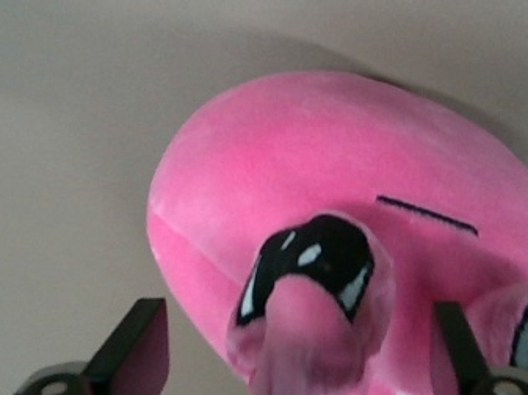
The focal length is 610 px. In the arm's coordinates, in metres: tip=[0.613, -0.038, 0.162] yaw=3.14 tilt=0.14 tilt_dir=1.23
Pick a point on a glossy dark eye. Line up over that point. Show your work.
Glossy dark eye: at (311, 267)
Spot straight below the gripper: (297, 347)
Gap right in the picture ≈ 0.005 m
Gap up in the picture ≈ 0.027 m
Picture right, in the arm's axes = (cos(yaw), sin(yaw)) = (cos(3.14), sin(3.14)) = (-1.000, 0.002)
Picture up, in the arm's axes = (-sin(yaw), cos(yaw)) = (-0.002, -1.000)
Move = gap right × picture right + gap up × picture up = 0.005 × (-1.000, 0.002) + 0.027 × (-0.002, -1.000) = (-0.005, -0.027) m
New position = tip + move = (0.613, -0.038) + (-0.005, -0.027) = (0.608, -0.065) m
Distance to move = √((-0.005)² + (-0.027)²) = 0.027 m
Lined up before moving (within 0.02 m)? 0.027 ≥ 0.02, so no
